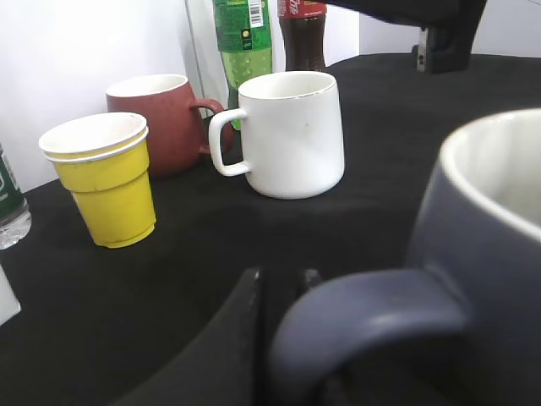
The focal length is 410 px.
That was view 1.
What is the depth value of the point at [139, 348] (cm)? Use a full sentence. The range from the camera to the point at [139, 348] is 21.8 centimetres.
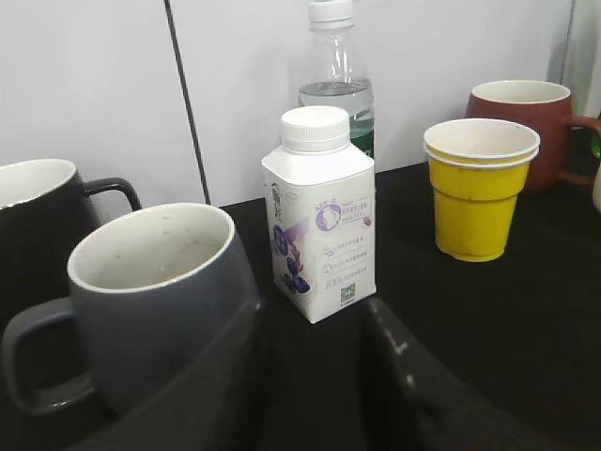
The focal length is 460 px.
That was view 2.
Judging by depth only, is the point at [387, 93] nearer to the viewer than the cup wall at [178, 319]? no
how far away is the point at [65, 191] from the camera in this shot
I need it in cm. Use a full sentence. Relative to the camera, the point at [65, 191] sits at a depth of 29.2 centimetres.
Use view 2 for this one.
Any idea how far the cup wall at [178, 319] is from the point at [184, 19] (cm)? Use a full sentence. The segment joining the cup wall at [178, 319] and the point at [184, 19] has a length of 26.4 centimetres.
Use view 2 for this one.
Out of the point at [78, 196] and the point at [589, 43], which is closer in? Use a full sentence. Between the point at [589, 43] and the point at [78, 196], the nearer to the camera turns out to be the point at [78, 196].
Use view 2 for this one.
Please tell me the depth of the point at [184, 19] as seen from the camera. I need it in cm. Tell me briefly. The point at [184, 19] sits 36.9 centimetres from the camera.
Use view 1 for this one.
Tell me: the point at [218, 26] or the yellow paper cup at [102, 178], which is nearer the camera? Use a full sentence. Out of the point at [218, 26] and the yellow paper cup at [102, 178], closest to the camera is the yellow paper cup at [102, 178].
